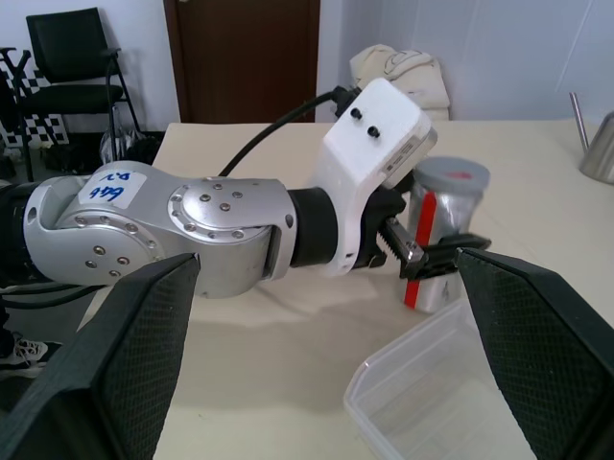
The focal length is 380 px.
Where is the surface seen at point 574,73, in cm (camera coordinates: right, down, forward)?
(57.9, -33.3, 81.1)

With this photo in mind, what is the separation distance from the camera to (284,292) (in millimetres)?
321

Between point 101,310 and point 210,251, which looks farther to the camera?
point 210,251

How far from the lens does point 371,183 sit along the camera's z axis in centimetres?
20.4

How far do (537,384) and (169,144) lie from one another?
58.0cm

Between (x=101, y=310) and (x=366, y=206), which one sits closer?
(x=101, y=310)

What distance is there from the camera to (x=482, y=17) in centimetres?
102.8

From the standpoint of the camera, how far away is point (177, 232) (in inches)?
7.15

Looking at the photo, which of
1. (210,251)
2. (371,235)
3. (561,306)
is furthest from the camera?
(371,235)

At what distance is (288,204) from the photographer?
20.9cm

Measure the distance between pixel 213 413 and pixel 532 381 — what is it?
0.679 ft

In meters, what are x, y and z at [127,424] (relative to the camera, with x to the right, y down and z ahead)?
(-0.029, 0.032, 0.062)

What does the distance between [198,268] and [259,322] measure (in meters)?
0.20

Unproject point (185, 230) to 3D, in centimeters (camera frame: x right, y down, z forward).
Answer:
(-5.7, 0.1, 18.4)

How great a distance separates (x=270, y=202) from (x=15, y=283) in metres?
0.14

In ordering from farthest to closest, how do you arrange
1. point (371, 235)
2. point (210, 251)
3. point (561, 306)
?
point (371, 235), point (210, 251), point (561, 306)

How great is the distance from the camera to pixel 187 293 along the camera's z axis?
93 mm

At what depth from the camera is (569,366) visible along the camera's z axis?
6.2 centimetres

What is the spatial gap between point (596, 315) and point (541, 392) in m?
0.02

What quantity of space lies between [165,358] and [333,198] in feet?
0.52

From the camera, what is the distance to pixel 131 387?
6.3 cm

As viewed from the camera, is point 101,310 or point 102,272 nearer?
point 101,310

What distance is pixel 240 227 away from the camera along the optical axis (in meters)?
0.19
